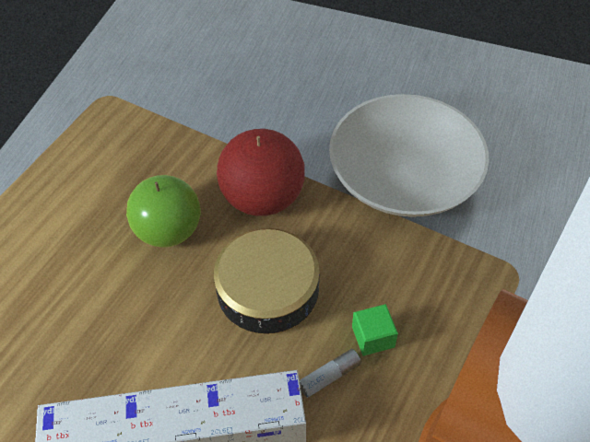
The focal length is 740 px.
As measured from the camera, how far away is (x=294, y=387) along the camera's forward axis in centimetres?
53.0

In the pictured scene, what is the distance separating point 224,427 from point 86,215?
0.850ft

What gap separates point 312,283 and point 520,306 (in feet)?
0.70

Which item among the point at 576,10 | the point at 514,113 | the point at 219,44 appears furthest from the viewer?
the point at 576,10

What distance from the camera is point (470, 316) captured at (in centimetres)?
60.8

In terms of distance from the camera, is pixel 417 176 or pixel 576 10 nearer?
pixel 417 176

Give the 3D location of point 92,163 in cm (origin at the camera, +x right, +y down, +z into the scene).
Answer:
(-19.3, -5.5, 70.8)

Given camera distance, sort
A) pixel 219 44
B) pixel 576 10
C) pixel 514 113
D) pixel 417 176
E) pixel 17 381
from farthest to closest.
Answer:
1. pixel 576 10
2. pixel 219 44
3. pixel 514 113
4. pixel 417 176
5. pixel 17 381

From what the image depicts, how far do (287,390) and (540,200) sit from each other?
0.31 m

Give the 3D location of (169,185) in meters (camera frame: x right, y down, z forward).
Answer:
(-0.105, -0.030, 0.619)

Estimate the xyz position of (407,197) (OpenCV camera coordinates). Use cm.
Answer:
(10.2, -2.1, 67.5)

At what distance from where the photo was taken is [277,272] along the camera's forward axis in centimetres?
59.4

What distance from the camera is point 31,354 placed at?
1.943 ft

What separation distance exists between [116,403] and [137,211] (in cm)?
16.3

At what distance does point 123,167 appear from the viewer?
0.70 m

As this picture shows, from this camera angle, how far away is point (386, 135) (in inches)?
28.15

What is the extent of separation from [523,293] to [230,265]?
244mm

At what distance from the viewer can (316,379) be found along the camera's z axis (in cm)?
56.2

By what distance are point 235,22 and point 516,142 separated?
333 mm

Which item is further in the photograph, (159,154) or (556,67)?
(556,67)

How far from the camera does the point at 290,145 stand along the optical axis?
637 mm

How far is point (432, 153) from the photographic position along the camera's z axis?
705mm

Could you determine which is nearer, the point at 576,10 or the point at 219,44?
the point at 219,44
